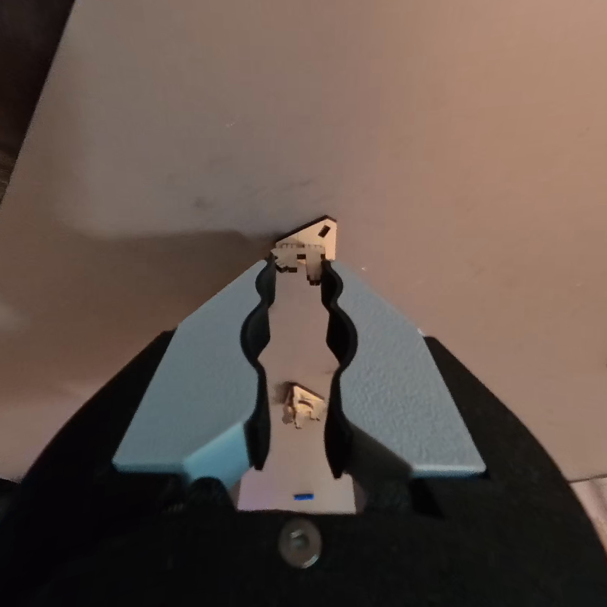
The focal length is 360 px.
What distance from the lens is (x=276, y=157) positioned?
5.23 inches

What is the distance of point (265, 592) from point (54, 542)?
0.108ft

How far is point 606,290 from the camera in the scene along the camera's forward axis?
0.537ft

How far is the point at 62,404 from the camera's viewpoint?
11.80 inches

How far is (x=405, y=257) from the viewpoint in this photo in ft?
0.53

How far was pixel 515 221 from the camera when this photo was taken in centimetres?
14.3

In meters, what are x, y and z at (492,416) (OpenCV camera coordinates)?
(0.038, 0.022, 0.073)

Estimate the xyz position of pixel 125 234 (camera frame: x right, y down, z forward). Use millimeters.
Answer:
(-81, -32, 165)

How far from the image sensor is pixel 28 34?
0.433 feet

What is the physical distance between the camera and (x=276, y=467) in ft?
1.18

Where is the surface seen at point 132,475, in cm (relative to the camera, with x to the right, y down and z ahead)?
(-2.9, 2.9, 6.3)

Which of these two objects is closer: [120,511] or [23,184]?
[120,511]

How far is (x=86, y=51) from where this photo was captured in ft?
0.37

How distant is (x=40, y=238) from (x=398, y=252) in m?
0.17

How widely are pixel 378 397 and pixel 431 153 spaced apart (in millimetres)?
94

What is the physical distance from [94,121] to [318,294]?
11.7 centimetres

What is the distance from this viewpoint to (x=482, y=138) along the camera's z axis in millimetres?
122

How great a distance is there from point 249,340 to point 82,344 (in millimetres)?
187

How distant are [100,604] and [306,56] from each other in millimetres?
132
